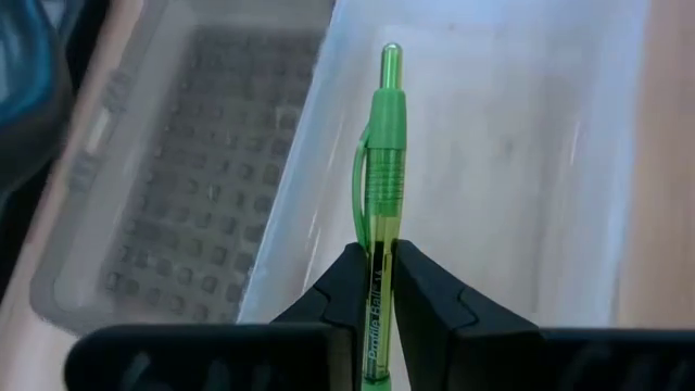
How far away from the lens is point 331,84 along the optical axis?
209mm

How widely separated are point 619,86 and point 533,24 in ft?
0.174

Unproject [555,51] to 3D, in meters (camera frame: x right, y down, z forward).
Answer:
(0.104, -0.075, 0.177)

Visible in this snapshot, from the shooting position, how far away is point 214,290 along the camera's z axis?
0.192 m

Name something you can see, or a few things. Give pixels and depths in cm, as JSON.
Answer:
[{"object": "green pen", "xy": [377, 206], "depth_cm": 10.3}]

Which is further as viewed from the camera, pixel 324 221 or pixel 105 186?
pixel 105 186

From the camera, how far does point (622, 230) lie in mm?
153

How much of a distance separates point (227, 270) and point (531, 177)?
0.164m

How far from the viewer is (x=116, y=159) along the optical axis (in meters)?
0.239

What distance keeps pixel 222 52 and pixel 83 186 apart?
0.443 feet

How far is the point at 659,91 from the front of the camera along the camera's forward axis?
0.163 m

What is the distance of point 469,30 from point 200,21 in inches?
7.35

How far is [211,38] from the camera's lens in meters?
0.241

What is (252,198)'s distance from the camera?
19.9 cm

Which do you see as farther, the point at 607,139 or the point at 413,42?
the point at 413,42

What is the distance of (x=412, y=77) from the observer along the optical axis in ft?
0.643

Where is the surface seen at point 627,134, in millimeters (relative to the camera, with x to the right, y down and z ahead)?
(129, -31, 162)
